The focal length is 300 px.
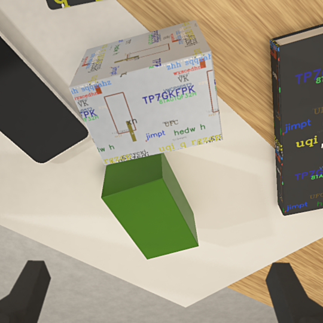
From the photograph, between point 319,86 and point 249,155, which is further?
point 249,155

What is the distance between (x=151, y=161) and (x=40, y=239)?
208 millimetres

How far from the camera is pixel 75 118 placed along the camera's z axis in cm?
27.4

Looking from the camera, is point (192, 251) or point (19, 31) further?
point (192, 251)

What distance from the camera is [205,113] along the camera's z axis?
0.658ft

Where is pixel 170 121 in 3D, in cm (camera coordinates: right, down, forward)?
(0.6, -2.7, 20.3)

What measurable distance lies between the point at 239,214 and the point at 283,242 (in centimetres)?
9.0

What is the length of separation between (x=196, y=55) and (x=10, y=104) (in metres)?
0.18

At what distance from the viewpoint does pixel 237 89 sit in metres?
0.27

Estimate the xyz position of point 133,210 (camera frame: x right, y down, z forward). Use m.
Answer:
(-0.028, 0.048, 0.292)

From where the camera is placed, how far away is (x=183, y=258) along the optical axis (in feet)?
1.41

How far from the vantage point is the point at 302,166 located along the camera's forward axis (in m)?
0.31

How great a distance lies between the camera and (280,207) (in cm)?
35.5

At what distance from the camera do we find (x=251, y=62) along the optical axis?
25.8 centimetres

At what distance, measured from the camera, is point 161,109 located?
197 millimetres

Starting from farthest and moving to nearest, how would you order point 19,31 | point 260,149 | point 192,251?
point 192,251 → point 260,149 → point 19,31

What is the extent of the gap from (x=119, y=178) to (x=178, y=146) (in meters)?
0.10
